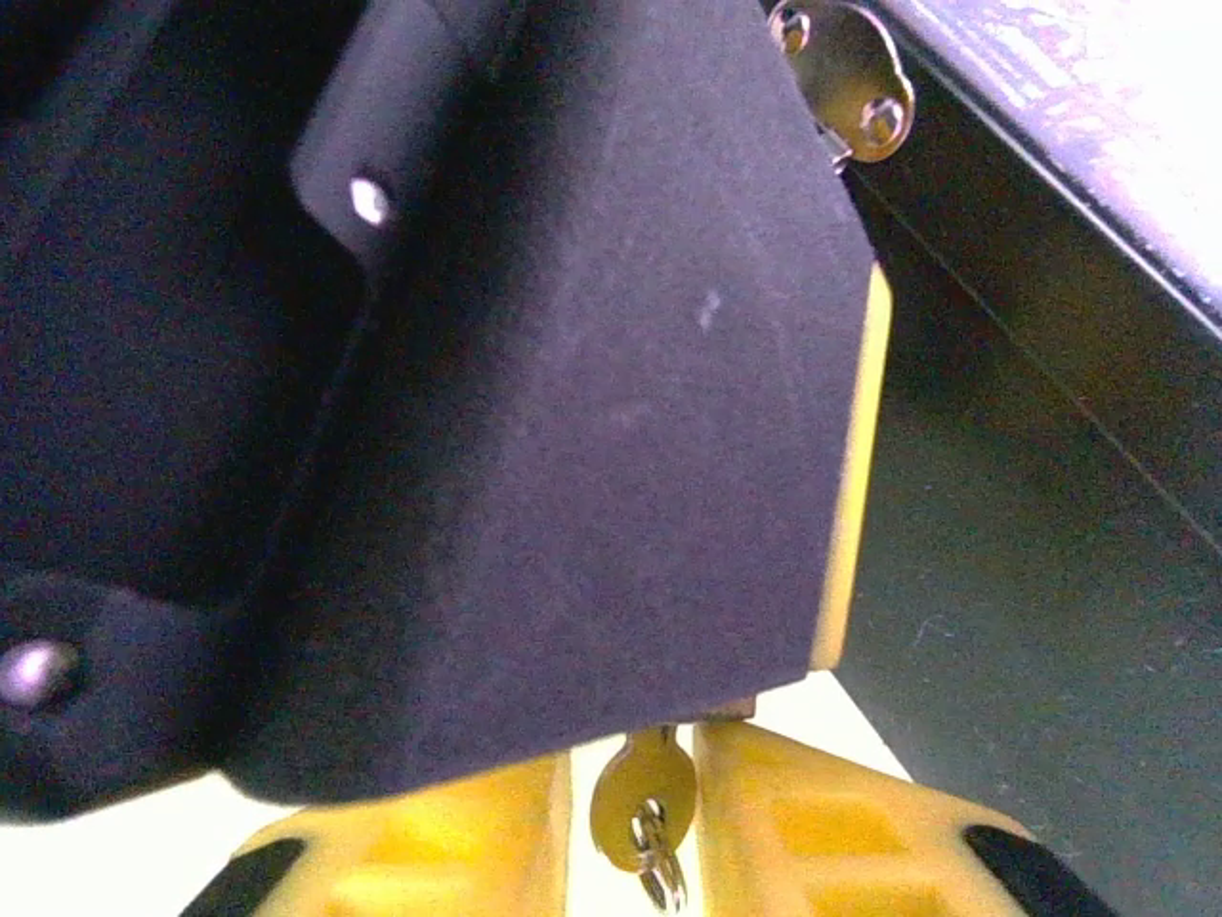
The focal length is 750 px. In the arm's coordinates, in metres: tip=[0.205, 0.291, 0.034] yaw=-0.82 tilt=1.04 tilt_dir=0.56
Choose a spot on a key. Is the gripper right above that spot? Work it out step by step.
Key: pixel (642, 793)
Where the gripper would land: (630, 751)
Gap right in the picture ~ 0.000 m
Gap up in the picture ~ -0.006 m
Picture right, in the arm's axes = (cos(yaw), sin(yaw)) = (cos(-0.82), sin(-0.82)) = (0.682, -0.731)
Picture up, in the arm's axes = (-sin(yaw), cos(yaw)) = (0.731, 0.682)
Move = gap right * picture right + gap up * picture up = 0.000 * (0.682, -0.731) + (-0.006) * (0.731, 0.682) = (-0.004, -0.004) m
Target = tip + move = (0.205, 0.291) + (-0.004, -0.004) = (0.201, 0.287) m
Length of the move = sqrt((-0.004)**2 + (-0.004)**2) = 0.006 m
Lined up (within 0.02 m)? 0.006 < 0.02, so yes
